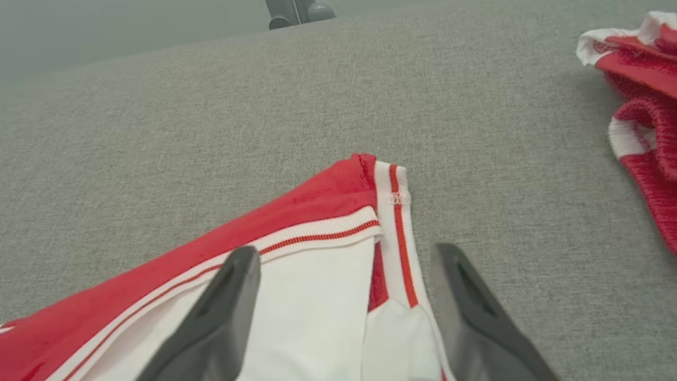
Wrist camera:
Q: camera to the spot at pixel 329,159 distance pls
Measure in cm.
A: 23.6 cm
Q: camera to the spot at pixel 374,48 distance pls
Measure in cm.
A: 30.1 cm
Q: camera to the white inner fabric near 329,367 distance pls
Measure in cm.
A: 15.9 cm
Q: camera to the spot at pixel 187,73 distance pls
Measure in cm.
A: 32.9 cm
